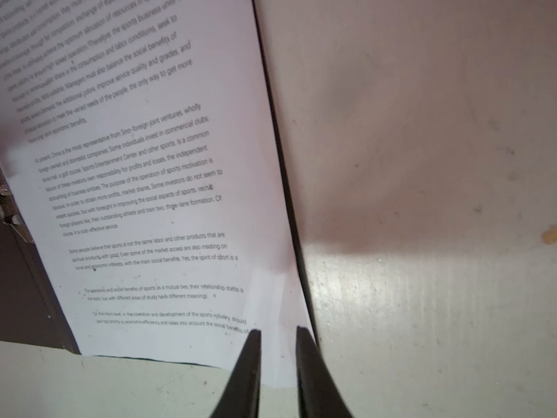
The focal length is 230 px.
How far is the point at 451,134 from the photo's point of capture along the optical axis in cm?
9.4

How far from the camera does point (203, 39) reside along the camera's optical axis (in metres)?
0.113

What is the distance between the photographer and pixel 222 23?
109 mm

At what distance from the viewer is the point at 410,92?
0.310 feet

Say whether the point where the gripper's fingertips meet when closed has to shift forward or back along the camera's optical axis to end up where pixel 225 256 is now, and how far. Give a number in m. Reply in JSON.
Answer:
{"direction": "forward", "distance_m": 0.047}

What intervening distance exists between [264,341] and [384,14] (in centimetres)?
16.9

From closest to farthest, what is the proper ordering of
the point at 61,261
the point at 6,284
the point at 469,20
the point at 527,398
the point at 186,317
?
the point at 469,20 → the point at 527,398 → the point at 186,317 → the point at 61,261 → the point at 6,284

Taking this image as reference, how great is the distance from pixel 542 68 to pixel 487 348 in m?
0.111

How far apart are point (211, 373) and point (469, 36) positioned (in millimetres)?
230

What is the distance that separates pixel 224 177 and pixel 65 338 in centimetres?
24.1

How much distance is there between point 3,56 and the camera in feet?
0.506

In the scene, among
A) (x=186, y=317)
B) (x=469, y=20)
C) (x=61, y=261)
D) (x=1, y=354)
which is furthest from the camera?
(x=1, y=354)

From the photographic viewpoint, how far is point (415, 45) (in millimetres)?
90

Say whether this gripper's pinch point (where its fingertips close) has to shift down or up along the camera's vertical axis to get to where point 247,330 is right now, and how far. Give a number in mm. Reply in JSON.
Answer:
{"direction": "down", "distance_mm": 23}

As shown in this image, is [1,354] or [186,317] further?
[1,354]

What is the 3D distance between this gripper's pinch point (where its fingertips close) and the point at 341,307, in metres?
0.050

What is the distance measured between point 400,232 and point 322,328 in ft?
0.224

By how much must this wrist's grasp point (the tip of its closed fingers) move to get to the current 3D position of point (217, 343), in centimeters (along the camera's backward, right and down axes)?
(-6.9, -4.1, 3.8)

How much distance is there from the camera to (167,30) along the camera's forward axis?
0.384ft

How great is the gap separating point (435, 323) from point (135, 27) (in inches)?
8.19

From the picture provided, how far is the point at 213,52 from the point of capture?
113 millimetres

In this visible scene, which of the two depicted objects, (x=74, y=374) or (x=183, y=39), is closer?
(x=183, y=39)

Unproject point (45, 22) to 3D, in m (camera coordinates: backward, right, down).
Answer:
(-0.138, -0.138, -0.104)

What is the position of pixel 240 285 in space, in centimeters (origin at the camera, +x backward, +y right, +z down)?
(-14.4, -2.3, 4.4)

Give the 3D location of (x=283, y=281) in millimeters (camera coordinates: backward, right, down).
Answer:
(-135, 3, 39)

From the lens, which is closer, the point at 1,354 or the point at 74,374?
the point at 74,374

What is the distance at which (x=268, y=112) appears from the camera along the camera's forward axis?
0.113 m
